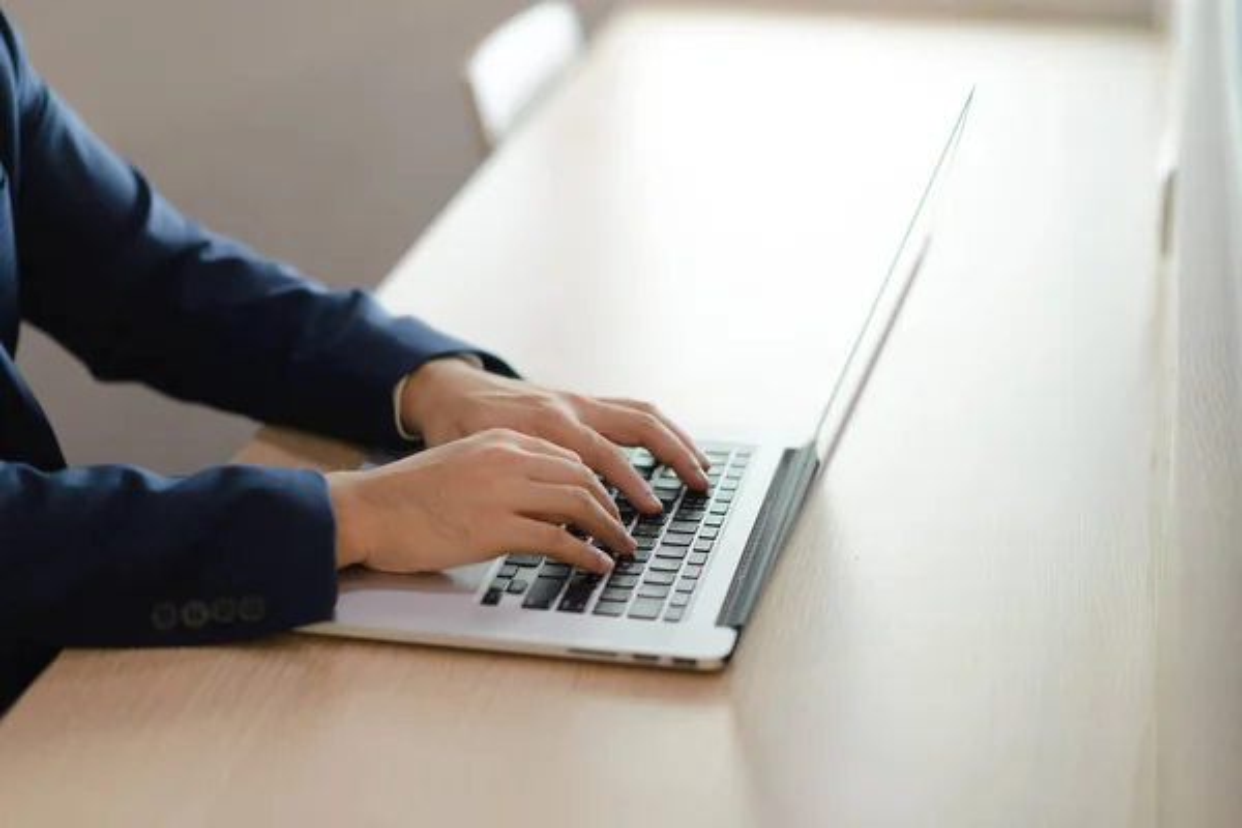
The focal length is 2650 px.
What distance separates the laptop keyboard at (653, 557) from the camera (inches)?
58.6 in

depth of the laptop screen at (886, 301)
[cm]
180.6 cm

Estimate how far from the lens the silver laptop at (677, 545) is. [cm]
149.6 cm

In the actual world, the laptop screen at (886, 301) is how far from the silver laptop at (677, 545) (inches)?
14.8 in

